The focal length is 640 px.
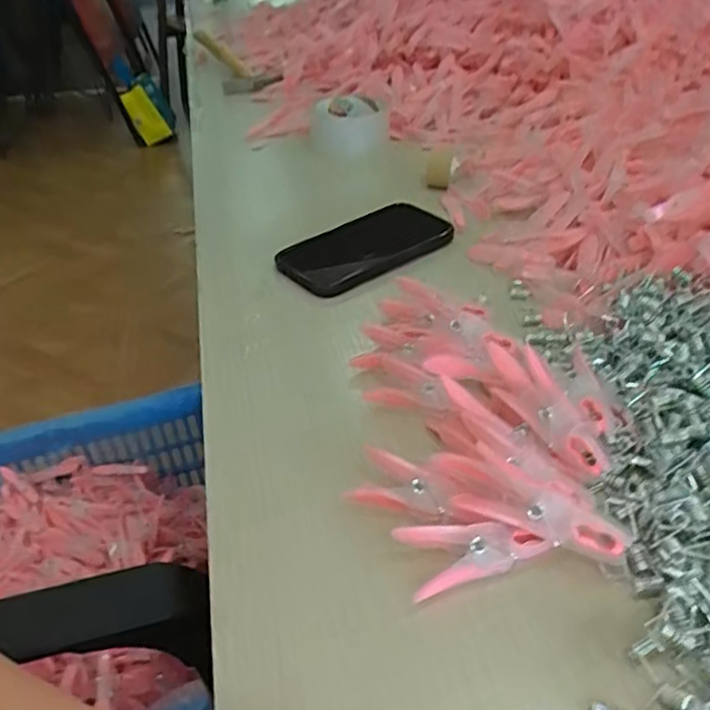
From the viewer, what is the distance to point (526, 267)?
19.69 inches

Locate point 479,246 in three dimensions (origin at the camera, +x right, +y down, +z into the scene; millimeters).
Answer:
(108, -94, 553)

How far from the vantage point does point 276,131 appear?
33.63 inches

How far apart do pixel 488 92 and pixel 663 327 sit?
55.8cm

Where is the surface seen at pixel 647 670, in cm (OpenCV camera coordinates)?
(12.2, 13.2, 26.7)

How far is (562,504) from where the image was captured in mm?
302

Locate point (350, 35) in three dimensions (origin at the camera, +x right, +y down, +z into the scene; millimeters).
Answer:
(-7, -510, 1021)

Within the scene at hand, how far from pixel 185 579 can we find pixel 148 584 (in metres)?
0.025

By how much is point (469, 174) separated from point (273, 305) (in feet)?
1.023

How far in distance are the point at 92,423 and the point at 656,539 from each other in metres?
0.766

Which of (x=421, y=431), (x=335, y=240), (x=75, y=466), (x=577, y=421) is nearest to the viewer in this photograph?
(x=577, y=421)

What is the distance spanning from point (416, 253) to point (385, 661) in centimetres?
35.4

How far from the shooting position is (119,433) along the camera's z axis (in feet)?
2.979

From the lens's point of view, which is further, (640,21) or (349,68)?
(349,68)

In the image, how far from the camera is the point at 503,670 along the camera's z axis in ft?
0.880

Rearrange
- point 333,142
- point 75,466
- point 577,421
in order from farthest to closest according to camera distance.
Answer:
point 75,466 → point 333,142 → point 577,421

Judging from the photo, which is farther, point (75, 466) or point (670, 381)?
point (75, 466)

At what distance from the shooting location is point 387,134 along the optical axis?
78.0cm

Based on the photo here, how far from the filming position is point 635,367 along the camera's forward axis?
0.402 m

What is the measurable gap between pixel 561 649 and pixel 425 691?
61 millimetres

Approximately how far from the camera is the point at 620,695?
0.854 ft

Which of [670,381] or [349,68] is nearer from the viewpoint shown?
[670,381]

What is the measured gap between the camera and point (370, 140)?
0.772 m
